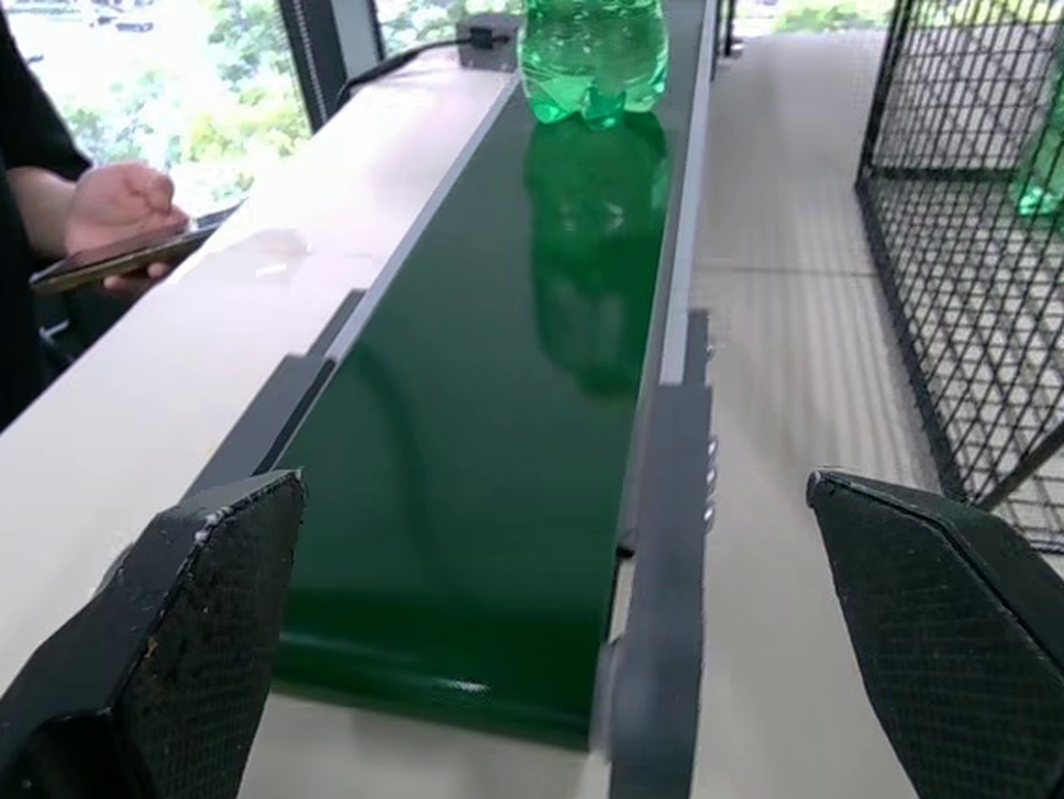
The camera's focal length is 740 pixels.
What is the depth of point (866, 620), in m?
0.09
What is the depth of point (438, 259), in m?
0.23
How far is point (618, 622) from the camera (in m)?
0.13
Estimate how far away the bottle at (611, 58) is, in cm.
29.9
